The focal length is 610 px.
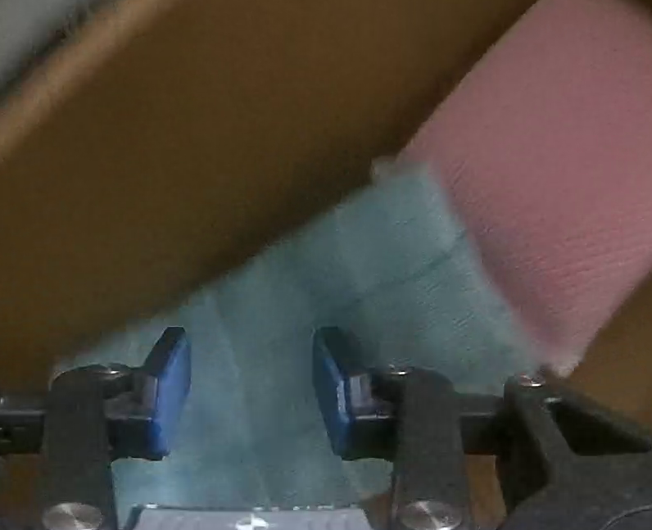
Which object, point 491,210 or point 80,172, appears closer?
point 80,172

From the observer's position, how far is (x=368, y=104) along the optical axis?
173 mm

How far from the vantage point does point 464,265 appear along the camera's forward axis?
6.17 inches

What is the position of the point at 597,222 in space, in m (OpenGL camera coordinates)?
(0.077, 0.010, -0.160)

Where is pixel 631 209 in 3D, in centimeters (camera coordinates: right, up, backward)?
(8.7, 1.4, -15.8)

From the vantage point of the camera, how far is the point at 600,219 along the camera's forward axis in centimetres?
16.0

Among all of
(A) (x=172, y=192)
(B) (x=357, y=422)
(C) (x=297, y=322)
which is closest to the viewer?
(B) (x=357, y=422)

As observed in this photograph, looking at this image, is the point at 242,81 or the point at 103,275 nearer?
the point at 242,81

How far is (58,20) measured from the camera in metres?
0.527

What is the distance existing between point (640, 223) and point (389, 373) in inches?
3.74

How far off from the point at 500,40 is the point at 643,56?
1.88 inches

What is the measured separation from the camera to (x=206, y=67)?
0.133 metres

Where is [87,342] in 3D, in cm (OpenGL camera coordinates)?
(-7.5, -2.6, -18.2)

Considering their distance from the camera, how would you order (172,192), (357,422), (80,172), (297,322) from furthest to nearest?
1. (297,322)
2. (172,192)
3. (80,172)
4. (357,422)

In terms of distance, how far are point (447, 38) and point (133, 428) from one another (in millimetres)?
138

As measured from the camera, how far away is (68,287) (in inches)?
6.29

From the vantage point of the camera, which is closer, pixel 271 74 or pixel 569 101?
pixel 271 74

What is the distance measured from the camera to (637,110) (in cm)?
16.4

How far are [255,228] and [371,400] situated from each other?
9.3 centimetres

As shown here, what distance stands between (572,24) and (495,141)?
0.161 ft

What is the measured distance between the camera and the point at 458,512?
0.069m

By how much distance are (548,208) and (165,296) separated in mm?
118

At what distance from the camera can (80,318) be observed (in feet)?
0.567
